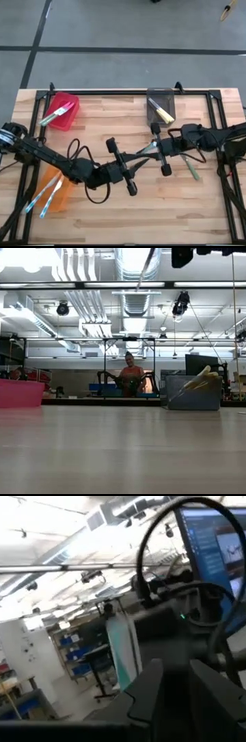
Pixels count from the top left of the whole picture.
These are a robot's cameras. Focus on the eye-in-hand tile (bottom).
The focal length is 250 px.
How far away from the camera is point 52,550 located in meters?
4.205

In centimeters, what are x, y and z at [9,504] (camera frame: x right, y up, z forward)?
(-131.6, 133.8, 314.9)

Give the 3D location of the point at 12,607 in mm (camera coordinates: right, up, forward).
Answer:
(-2151, 224, 5250)

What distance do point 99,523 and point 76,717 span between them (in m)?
3.256

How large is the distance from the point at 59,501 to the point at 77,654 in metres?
3.103

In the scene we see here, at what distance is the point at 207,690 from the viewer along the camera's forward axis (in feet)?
0.244

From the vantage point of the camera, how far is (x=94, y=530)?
12.902ft

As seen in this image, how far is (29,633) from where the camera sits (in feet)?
17.546

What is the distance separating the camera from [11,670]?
198.06 inches

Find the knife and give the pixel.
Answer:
(124, 651)

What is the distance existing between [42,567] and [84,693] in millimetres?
3054

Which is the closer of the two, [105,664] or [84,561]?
[84,561]

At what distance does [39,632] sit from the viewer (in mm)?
5456

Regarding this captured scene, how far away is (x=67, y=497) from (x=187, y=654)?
11.984ft

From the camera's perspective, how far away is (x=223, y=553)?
81.0 cm

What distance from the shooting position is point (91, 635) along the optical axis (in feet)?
15.565

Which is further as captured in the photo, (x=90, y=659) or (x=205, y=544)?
(x=90, y=659)

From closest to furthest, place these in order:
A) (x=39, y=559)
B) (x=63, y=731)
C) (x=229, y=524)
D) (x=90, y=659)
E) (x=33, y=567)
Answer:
(x=63, y=731), (x=229, y=524), (x=33, y=567), (x=39, y=559), (x=90, y=659)
